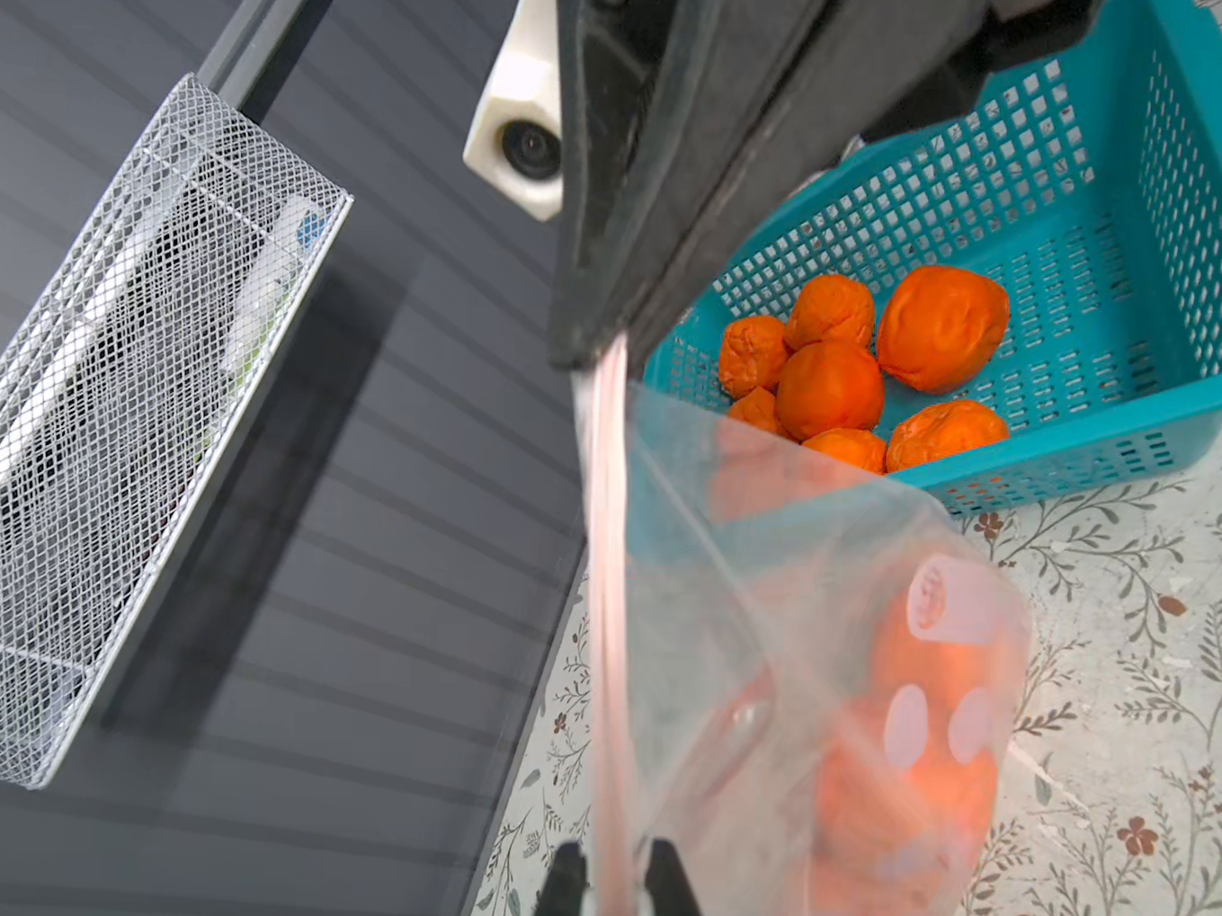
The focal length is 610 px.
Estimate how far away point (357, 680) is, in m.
0.550
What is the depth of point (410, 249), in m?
0.575
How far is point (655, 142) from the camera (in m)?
0.089
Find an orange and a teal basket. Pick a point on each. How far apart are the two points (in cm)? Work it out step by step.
Orange: at (944, 317), depth ≈ 37.2 cm
Teal basket: at (1106, 190), depth ≈ 38.4 cm
Gap across the image ≈ 13.6 cm
Depth gap = 38.4 - 37.2 = 1.2 cm
Total distance = √(gap across the image² + depth gap²) = √(13.6² + 1.2²) = 13.7 cm
